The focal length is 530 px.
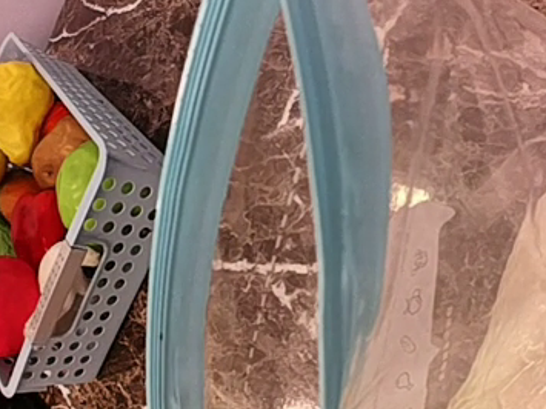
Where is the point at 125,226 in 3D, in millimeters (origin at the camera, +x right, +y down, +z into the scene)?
(-97, 15, 336)

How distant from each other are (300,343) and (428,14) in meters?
0.199

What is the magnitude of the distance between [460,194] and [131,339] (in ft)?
0.869

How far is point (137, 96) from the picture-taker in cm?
43.7

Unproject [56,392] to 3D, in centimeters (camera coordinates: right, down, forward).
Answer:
(-20.4, 17.4, 44.3)

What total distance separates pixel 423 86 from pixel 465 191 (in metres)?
0.062

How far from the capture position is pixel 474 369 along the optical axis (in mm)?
222

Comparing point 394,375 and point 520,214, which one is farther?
point 394,375

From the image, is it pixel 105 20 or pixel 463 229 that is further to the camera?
pixel 105 20

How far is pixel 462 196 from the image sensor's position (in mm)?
244

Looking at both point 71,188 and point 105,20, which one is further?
point 105,20

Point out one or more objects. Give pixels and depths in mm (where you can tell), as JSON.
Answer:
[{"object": "zip-top bag", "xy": [531, 133], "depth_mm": 227}, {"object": "blue zipper strip", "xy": [185, 226]}]

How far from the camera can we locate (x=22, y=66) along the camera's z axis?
395 millimetres

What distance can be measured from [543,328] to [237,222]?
197 mm

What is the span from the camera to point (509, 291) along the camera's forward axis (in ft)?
0.719

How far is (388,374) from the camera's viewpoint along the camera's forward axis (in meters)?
0.248

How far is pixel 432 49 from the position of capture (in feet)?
0.873

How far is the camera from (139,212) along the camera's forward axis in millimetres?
341
